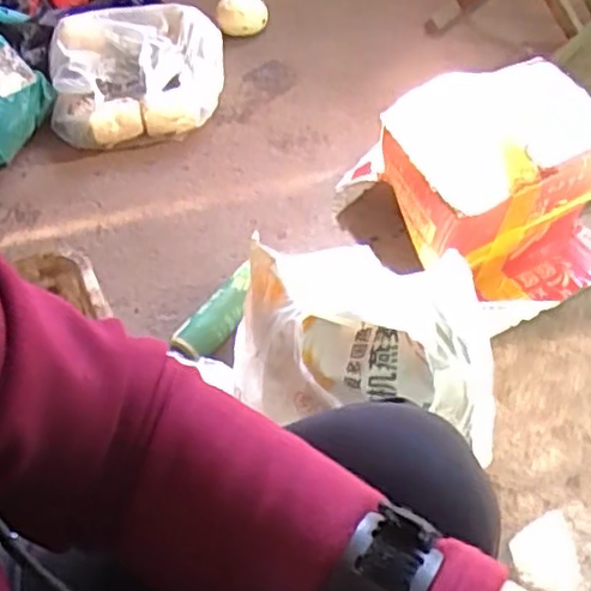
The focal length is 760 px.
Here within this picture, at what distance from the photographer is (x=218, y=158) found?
1.229 metres

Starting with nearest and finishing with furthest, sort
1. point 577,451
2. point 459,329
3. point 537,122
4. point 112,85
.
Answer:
point 459,329 < point 577,451 < point 537,122 < point 112,85

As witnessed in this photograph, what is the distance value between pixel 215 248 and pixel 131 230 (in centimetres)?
16.1

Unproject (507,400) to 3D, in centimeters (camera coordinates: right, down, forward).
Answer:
(25.2, 12.4, 90.5)

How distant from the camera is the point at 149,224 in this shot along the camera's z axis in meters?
1.135

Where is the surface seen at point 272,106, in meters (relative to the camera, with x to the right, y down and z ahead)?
(-0.040, -0.337, 1.319)

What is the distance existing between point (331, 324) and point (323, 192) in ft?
1.487

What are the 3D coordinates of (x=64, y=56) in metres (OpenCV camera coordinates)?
(-0.424, -0.439, 1.360)

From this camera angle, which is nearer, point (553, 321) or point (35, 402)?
point (35, 402)

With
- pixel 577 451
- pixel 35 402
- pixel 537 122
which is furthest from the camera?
pixel 537 122

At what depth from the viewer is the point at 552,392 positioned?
0.894m

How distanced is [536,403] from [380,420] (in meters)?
0.528

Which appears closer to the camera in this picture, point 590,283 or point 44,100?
point 590,283

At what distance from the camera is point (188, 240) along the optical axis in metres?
1.092

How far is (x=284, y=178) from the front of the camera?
3.843 ft

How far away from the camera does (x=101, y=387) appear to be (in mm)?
323

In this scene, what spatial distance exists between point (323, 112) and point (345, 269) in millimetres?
664

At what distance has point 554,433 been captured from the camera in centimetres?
87.3

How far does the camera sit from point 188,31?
54.11 inches

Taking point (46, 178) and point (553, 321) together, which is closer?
point (553, 321)

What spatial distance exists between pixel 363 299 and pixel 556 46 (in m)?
0.970

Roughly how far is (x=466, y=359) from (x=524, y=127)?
407 mm

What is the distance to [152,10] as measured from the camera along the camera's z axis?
142.7 cm
